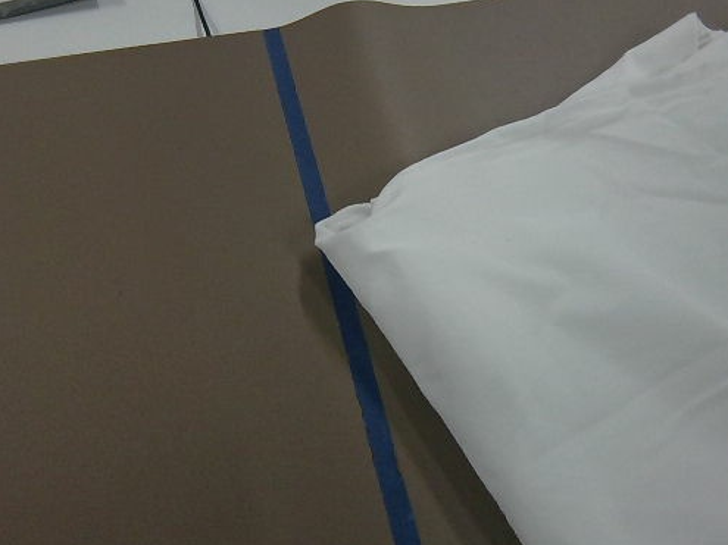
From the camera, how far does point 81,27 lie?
1.785ft

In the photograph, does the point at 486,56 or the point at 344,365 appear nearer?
the point at 344,365

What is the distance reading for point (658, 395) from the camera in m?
0.303

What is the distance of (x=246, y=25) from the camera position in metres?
0.554

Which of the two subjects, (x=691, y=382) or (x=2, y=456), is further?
(x=691, y=382)

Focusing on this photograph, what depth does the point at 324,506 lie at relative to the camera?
276mm

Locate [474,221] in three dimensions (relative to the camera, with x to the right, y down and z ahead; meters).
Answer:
(0.055, -0.026, 0.339)

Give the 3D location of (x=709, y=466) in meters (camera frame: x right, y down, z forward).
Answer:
(0.147, 0.083, 0.290)

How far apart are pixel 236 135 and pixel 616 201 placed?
0.204 metres

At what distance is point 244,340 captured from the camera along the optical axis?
12.20 inches

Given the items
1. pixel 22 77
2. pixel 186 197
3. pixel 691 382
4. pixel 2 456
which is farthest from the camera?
pixel 22 77

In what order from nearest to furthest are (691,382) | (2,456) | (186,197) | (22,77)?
1. (2,456)
2. (691,382)
3. (186,197)
4. (22,77)

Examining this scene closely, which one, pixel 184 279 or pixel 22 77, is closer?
pixel 184 279

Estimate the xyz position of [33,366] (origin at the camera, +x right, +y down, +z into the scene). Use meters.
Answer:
(-0.144, 0.041, 0.300)

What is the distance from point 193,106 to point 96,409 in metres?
0.171

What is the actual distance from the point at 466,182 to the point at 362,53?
10.8cm

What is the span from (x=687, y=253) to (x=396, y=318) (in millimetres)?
158

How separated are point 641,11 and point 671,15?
0.062 ft

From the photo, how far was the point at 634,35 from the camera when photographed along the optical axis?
0.416 m

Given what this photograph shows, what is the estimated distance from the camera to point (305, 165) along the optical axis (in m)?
0.359

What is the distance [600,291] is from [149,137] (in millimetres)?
244

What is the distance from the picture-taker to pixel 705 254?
1.117 ft

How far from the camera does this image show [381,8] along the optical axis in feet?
1.363
